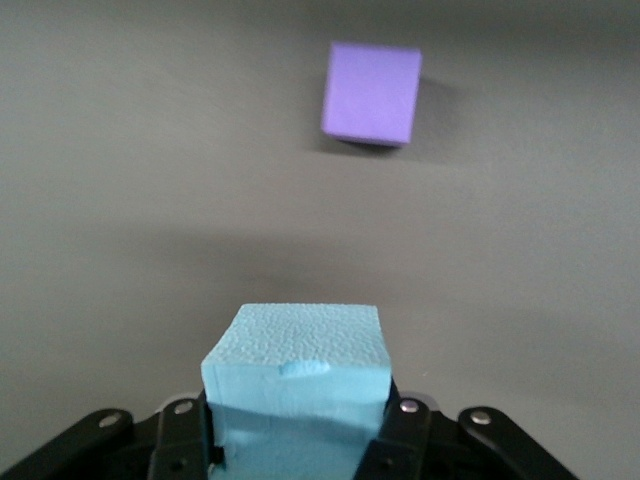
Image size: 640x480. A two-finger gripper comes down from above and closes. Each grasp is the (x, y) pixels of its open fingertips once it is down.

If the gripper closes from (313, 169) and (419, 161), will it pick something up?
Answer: No

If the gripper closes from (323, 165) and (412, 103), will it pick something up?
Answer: No

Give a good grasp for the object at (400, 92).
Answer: [[317, 95], [425, 107]]

